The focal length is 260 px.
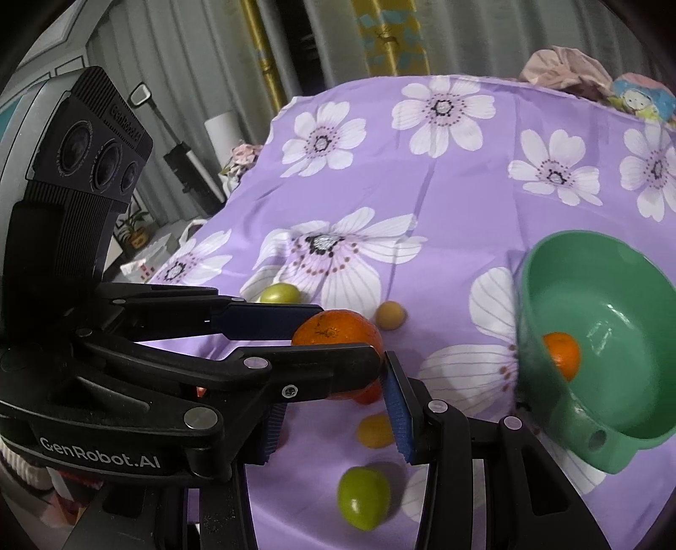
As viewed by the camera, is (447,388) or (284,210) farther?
(284,210)

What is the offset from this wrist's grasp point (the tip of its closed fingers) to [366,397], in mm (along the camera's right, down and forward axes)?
(21, 43, 53)

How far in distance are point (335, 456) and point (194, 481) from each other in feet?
0.521

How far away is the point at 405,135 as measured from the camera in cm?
51.7

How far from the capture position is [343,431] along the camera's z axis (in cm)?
18.0

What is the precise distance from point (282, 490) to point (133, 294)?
0.544 feet

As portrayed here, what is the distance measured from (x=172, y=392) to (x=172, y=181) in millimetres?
2209

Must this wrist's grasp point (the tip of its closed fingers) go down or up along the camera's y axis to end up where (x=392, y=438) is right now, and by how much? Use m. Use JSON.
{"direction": "down", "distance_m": 0.065}

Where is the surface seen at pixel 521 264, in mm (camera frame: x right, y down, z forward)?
(206, -29, 236)

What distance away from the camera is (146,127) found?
50.77 inches

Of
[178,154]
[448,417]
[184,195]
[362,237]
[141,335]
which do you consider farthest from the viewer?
[184,195]

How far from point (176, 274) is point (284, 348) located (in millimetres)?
448

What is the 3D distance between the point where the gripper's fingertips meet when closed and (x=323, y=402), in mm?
94

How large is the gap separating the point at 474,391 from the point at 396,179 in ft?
1.408

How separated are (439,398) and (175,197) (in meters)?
2.286

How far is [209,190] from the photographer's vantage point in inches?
51.42

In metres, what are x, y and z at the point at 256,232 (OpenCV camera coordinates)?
(-0.145, -0.103, 0.447)

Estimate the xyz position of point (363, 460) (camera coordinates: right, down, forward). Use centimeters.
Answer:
(1.9, 12.2, 15.9)

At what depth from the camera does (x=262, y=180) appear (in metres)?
0.668

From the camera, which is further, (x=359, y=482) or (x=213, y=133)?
(x=213, y=133)

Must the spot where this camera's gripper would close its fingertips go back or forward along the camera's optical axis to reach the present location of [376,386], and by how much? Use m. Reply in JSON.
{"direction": "forward", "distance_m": 0.054}

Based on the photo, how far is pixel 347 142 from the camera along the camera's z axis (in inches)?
23.24

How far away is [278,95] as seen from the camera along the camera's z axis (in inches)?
36.68

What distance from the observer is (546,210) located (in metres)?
0.308

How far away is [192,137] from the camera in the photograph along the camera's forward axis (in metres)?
1.252

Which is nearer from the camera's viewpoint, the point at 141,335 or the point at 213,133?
the point at 141,335

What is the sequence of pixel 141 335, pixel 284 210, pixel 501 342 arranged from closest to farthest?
pixel 141 335
pixel 501 342
pixel 284 210
